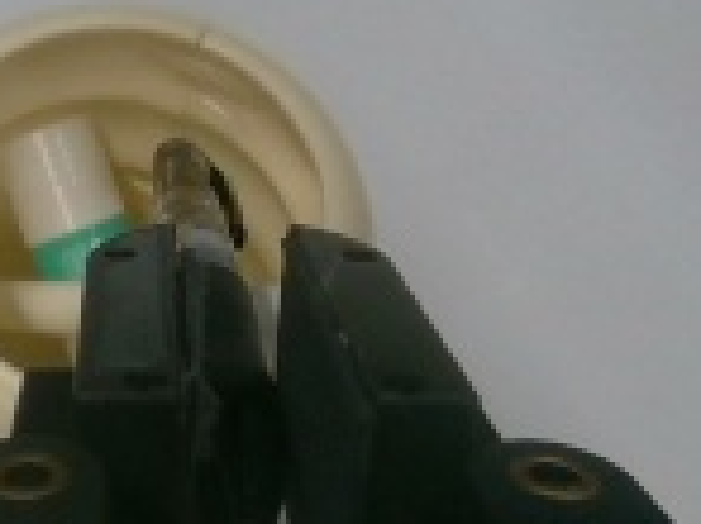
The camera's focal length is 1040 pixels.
**Looking at this photo, what's the depth of the surface at column 30, row 116? Roughly is fine.**
22 cm.

**What's the spatial distance between the surface at column 569, row 264 and the surface at column 355, row 107? Roughly is fine.**
8 cm.

**Which is nearer in depth, the surface at column 2, row 45 or the surface at column 431, row 407?**
The surface at column 431, row 407.

**Along the viewing direction, how far away is the surface at column 698, row 140? Roughly is fine.**
36 cm.

**how far the surface at column 565, row 73 from the surface at column 431, row 407
Roughly is fine.**
29 cm.

